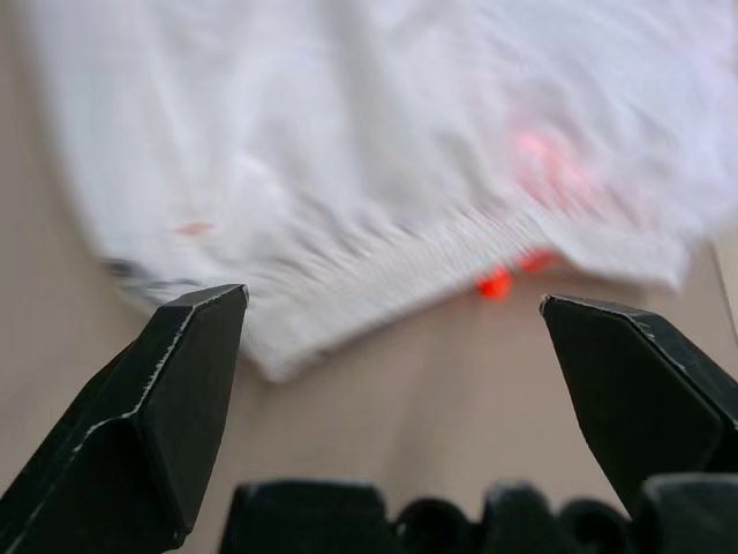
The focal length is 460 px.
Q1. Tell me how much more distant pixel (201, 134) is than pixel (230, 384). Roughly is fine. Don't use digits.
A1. eighty-seven millimetres

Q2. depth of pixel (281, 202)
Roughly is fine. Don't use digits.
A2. one hundred eighty-three millimetres

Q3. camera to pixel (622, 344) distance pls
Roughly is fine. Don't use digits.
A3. seventy-three millimetres

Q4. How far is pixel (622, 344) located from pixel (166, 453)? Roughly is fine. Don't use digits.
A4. seventy millimetres

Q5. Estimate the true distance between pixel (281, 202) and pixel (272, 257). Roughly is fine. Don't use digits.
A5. twenty-four millimetres

